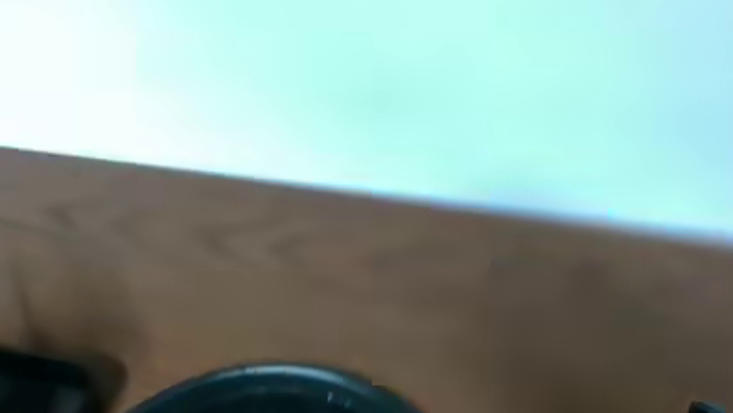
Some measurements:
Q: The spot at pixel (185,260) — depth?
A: 68.2 cm
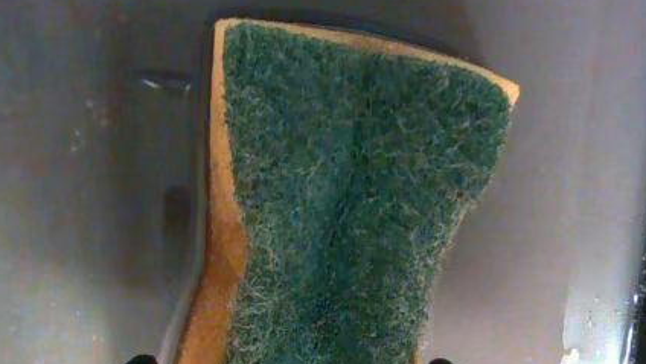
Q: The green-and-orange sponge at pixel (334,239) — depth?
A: 8.8 cm
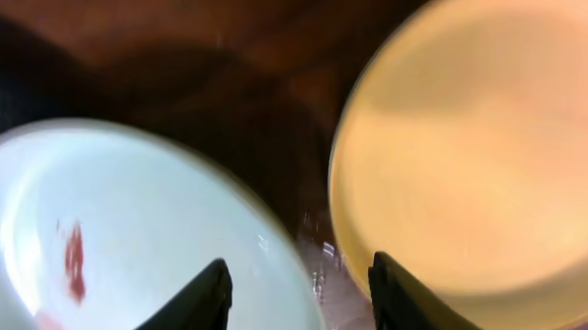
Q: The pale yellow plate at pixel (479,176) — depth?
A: 17.0 cm
